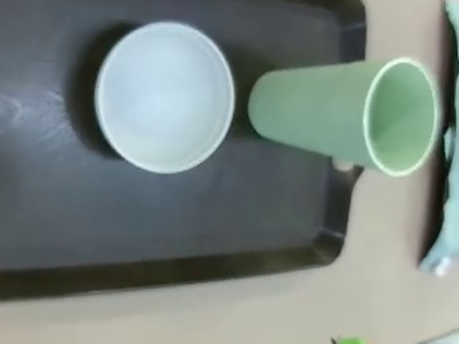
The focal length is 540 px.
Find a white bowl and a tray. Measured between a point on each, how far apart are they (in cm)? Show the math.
White bowl: pixel (165, 94), depth ≈ 47.1 cm
Tray: pixel (59, 217), depth ≈ 45.7 cm
Difference in the image plane ≈ 14.0 cm
Depth difference = 47.1 − 45.7 = 1.4 cm
Straight-line distance = √(difference in the image plane² + depth difference²) = √(14.0² + 1.4²) = 14.1 cm
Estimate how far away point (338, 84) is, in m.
0.411
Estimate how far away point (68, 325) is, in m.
0.483
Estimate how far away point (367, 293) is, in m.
0.746
